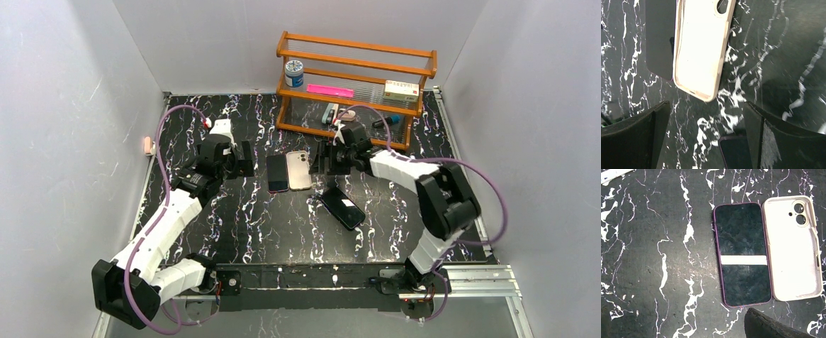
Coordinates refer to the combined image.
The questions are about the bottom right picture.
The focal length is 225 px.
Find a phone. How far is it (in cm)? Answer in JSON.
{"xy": [740, 253], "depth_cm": 32.2}
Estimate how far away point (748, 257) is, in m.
0.32
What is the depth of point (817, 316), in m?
0.34
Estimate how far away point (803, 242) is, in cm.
33.3
